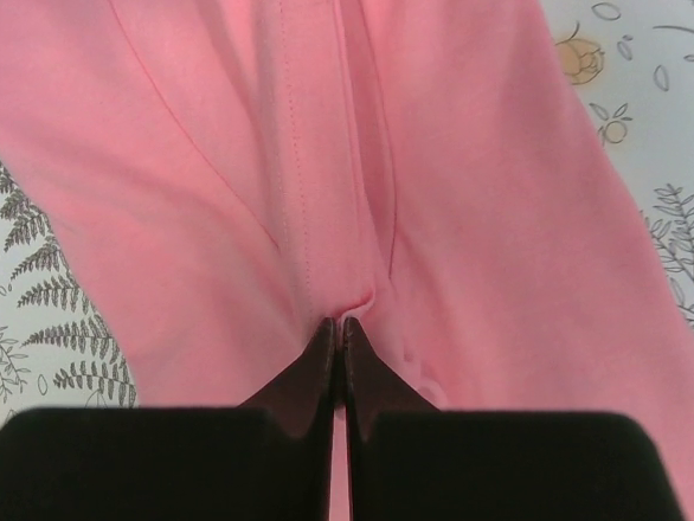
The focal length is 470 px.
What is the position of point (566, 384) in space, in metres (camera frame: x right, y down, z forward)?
(0.081, 0.046, 0.170)

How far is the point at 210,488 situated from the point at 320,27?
0.16 m

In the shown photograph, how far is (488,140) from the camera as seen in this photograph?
167 millimetres

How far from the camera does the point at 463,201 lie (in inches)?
6.68

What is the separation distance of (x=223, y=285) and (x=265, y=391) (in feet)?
0.34

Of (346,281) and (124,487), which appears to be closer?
(124,487)

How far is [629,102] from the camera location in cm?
16.6

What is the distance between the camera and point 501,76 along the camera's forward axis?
0.541 feet

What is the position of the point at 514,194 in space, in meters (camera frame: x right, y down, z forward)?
(0.060, -0.024, 0.168)

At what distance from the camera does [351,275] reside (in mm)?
155

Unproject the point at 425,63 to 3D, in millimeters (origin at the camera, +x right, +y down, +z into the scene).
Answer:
(28, -71, 168)

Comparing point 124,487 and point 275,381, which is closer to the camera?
point 124,487

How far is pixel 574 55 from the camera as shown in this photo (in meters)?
0.17

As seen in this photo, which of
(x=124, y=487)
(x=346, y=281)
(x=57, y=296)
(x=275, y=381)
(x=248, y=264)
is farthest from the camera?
(x=57, y=296)

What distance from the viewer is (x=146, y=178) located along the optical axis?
0.18 meters

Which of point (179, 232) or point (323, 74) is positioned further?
point (179, 232)

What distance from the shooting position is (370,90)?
170 millimetres

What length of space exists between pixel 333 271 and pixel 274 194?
0.124 feet

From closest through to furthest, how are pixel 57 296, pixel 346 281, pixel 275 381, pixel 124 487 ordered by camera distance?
1. pixel 124 487
2. pixel 275 381
3. pixel 346 281
4. pixel 57 296

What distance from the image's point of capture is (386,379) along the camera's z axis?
0.09 m

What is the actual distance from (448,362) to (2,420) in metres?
0.20

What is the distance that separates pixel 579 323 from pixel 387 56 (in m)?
0.12

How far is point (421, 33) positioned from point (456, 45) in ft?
0.04
